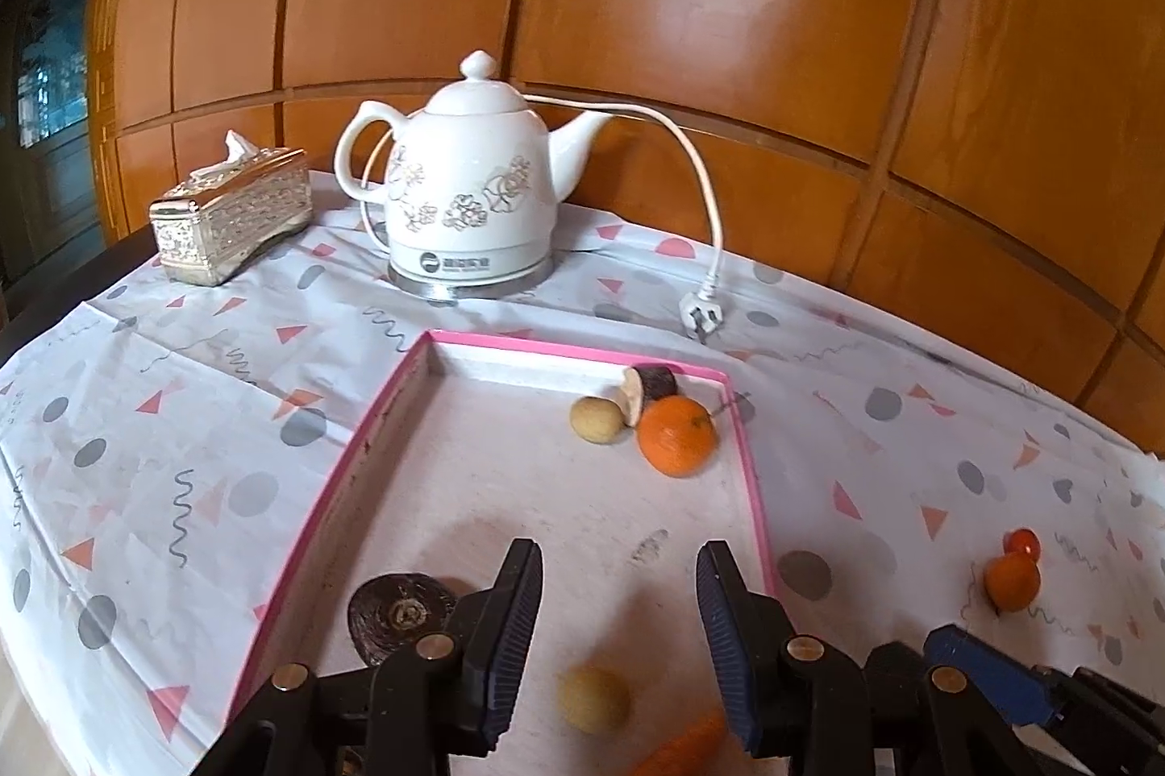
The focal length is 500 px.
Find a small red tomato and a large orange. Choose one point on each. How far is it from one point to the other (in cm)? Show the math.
Small red tomato: at (1025, 541), depth: about 24.9 cm
Large orange: at (676, 436), depth: about 23.9 cm
Offset across the image: about 26.6 cm
Depth offset = 24.9 - 23.9 = 1.0 cm
Straight-line distance = sqrt(offset across the image^2 + depth offset^2) = sqrt(26.6^2 + 1.0^2) = 26.6 cm
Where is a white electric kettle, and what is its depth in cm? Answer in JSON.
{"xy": [480, 177], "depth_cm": 31.4}
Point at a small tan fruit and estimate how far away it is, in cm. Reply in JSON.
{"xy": [591, 694], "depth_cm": 15.0}
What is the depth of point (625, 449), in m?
0.267
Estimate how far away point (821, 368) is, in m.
0.368
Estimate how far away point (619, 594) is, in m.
0.201
